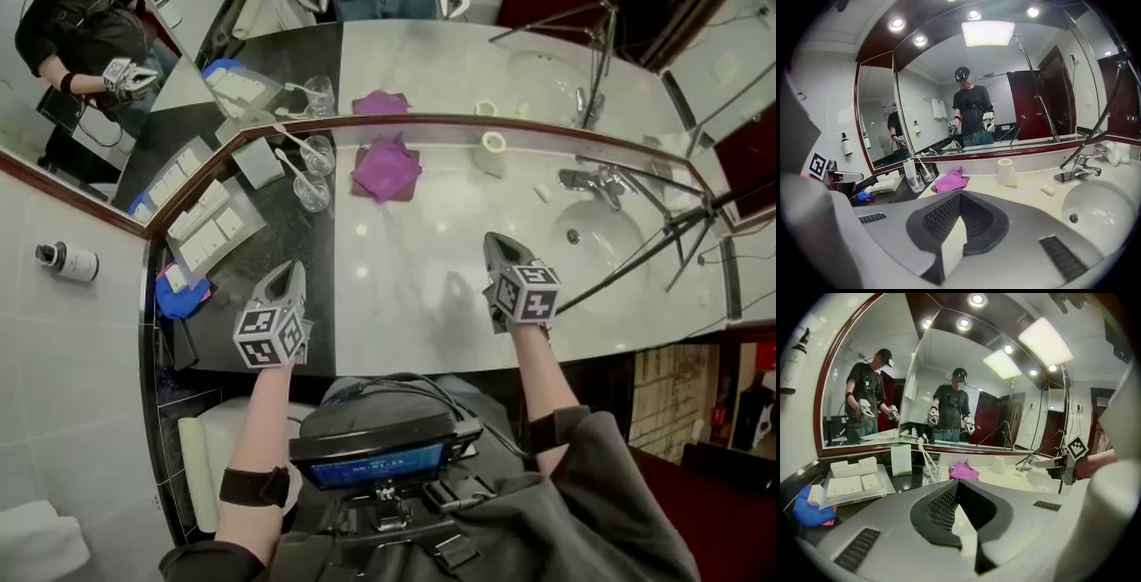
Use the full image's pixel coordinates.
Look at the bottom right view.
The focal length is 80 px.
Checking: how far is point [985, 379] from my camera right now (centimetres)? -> 165.8 cm
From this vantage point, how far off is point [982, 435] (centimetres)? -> 205.0 cm
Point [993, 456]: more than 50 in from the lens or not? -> nope
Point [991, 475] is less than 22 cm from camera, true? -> nope
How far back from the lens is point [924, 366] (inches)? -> 57.2 in
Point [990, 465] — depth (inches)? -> 24.1 in
